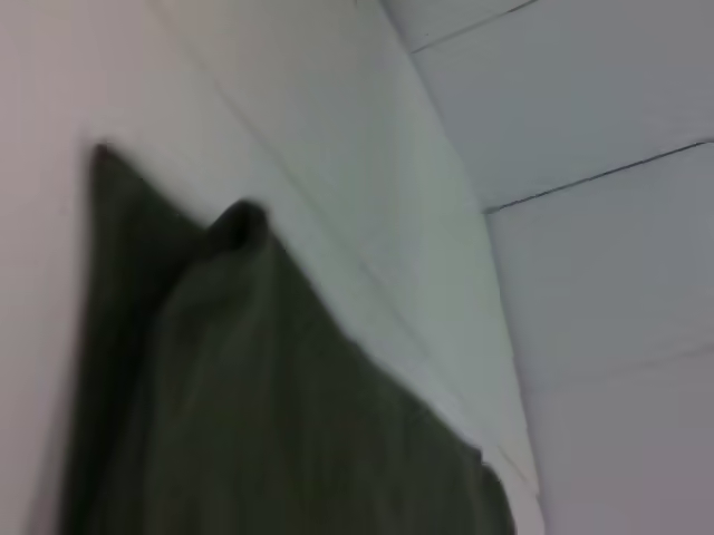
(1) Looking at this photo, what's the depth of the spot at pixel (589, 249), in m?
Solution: 1.10 m.
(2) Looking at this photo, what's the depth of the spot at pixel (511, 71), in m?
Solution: 1.03 m.
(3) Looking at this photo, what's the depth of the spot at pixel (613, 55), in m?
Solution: 1.00 m.
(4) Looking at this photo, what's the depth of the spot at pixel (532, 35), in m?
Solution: 0.98 m.
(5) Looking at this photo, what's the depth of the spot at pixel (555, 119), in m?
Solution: 1.09 m.
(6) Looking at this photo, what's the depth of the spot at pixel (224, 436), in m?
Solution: 0.28 m.
